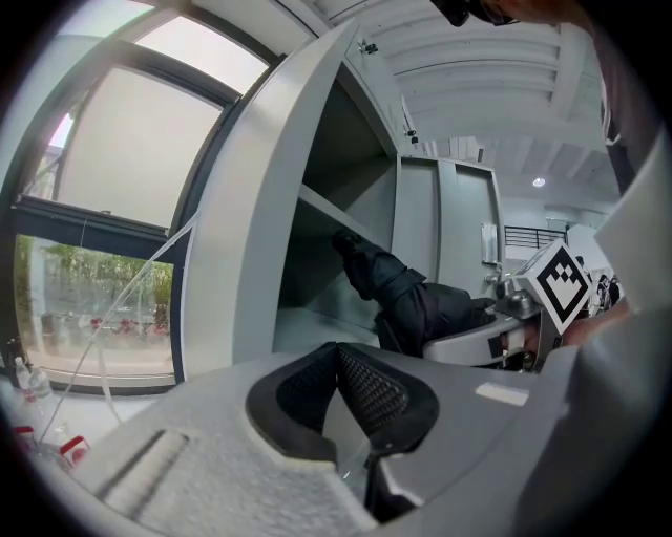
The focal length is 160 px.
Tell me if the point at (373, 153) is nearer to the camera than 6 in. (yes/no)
No.
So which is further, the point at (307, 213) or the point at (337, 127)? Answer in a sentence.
Comparing the point at (337, 127) and the point at (307, 213), the more distant object is the point at (337, 127).
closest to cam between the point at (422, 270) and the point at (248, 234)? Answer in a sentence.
Of the point at (422, 270) and the point at (248, 234), the one in front from the camera's view is the point at (248, 234).
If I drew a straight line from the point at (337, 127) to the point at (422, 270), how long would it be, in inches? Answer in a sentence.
The real-world distance between the point at (337, 127) and the point at (422, 270) is approximately 13.9 in.
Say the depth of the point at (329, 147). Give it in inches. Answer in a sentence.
From where the picture was taken, the point at (329, 147) is about 13.7 in away.
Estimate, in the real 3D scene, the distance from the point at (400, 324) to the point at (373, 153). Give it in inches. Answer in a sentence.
A straight line from the point at (400, 324) to the point at (373, 153) would be 16.1 in long.
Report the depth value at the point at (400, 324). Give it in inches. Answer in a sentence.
Relative to the camera, the point at (400, 324) sits at a depth of 6.1 in.
